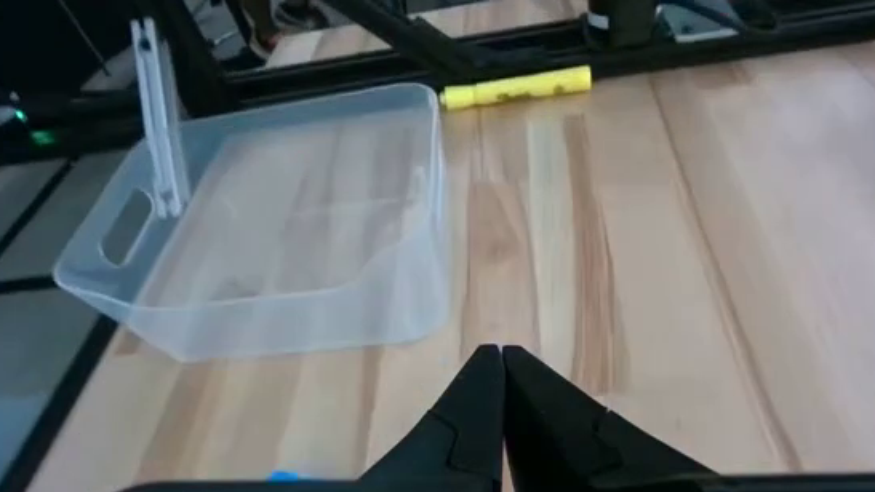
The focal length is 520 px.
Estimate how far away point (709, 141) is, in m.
0.35
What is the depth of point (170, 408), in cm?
29.1
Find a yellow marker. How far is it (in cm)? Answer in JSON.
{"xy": [568, 80], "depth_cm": 40.8}
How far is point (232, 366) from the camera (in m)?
0.30
